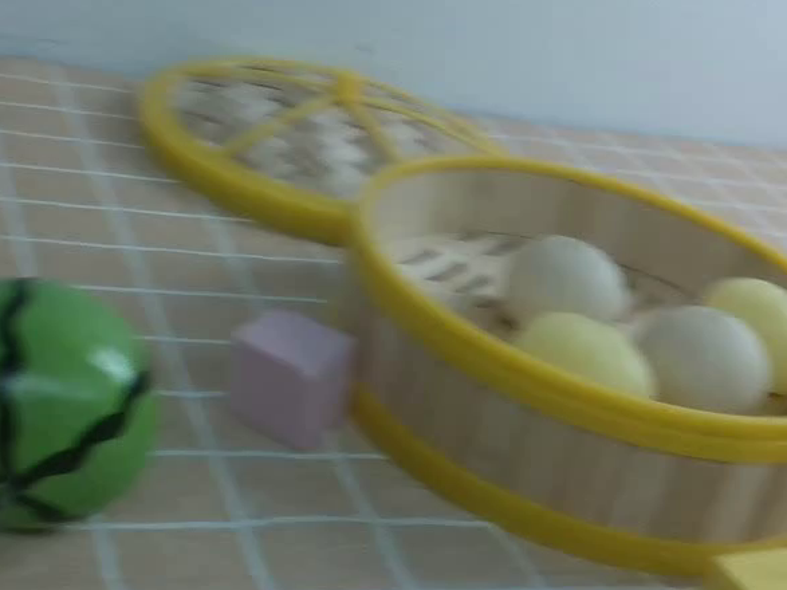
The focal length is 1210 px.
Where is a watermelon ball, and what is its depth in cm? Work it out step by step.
Location: (27, 365)
Opposite edges: (6, 279), (52, 524)
Span in pixels = sqrt((52 - 6)^2 + (524 - 279)^2) = 249 px
Physical span ≈ 7.4 cm
Depth = focal length * physical span / span in pixels = 1210 * 7.4 / 249 = 36.0 cm
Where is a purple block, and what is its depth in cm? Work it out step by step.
Location: (290, 385)
Opposite edges: (232, 353), (345, 402)
Span in pixels = sqrt((345 - 232)^2 + (402 - 353)^2) = 123 px
Physical span ≈ 4.7 cm
Depth = focal length * physical span / span in pixels = 1210 * 4.7 / 123 = 46.2 cm
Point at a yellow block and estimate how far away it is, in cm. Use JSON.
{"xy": [760, 583], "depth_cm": 38.8}
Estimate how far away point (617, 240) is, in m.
0.592
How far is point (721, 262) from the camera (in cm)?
56.0
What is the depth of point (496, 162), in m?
0.588
